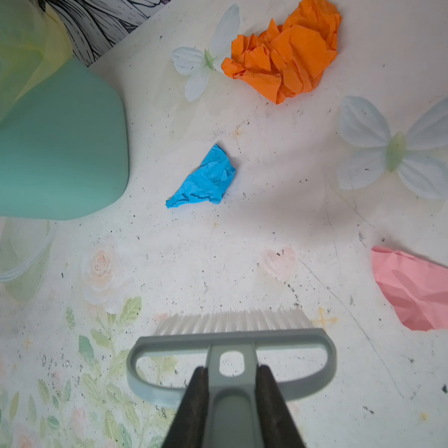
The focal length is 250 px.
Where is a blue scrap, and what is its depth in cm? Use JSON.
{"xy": [205, 184], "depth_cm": 29.7}
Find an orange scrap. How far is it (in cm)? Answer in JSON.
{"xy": [280, 61], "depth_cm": 25.7}
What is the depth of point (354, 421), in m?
0.22
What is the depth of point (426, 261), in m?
0.20
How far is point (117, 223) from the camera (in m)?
0.38
